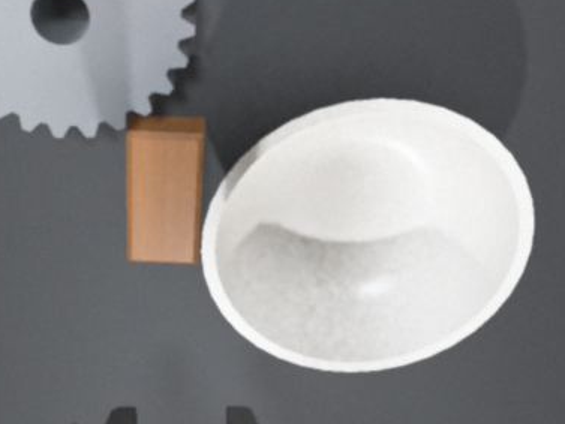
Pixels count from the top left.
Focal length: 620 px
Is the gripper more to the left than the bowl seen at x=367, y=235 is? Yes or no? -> yes
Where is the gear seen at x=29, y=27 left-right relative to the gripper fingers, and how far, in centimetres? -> left: 3.1 centimetres
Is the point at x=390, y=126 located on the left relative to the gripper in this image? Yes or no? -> no
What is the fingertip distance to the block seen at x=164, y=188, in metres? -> 0.051 metres
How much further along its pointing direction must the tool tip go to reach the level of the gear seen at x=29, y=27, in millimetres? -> 31 millimetres
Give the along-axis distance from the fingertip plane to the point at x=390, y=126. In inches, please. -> 1.5 inches
